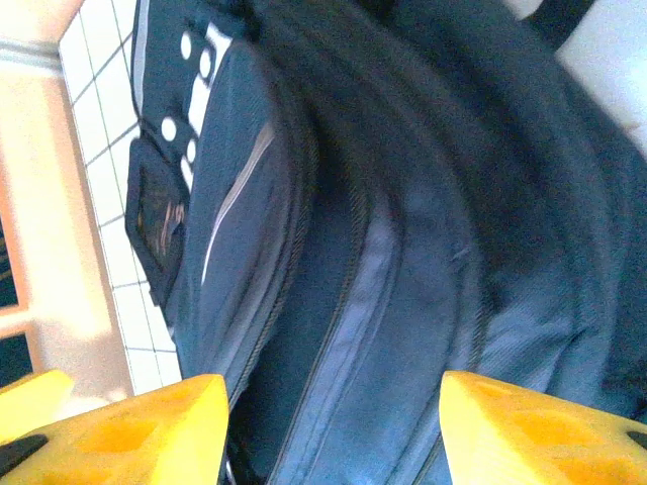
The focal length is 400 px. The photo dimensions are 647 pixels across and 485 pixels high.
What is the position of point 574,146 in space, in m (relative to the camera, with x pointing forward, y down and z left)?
(0.133, -0.034, -0.084)

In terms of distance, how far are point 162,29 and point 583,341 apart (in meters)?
0.319

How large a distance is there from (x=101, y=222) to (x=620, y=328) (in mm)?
669

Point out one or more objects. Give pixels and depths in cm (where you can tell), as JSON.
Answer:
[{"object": "wooden wall", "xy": [34, 203], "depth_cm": 63.8}, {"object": "white tiled table", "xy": [96, 130], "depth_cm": 58.6}, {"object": "navy backpack", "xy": [405, 203]}]

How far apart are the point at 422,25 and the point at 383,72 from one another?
0.037 meters

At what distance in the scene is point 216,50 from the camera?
23.1cm

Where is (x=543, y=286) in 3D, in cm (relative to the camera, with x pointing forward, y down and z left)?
(12.7, 1.3, -7.1)

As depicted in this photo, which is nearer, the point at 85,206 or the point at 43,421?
the point at 43,421

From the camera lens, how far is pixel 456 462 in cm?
8.2

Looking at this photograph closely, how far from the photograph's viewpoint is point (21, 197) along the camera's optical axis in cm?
62.6

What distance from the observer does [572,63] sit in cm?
20.3

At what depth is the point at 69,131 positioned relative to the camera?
0.681 meters

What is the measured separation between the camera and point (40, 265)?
63.4 centimetres

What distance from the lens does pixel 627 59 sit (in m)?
0.189

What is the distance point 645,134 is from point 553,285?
121mm

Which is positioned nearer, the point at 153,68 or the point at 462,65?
the point at 462,65

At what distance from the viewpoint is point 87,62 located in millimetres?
573

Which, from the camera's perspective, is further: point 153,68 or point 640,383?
point 153,68
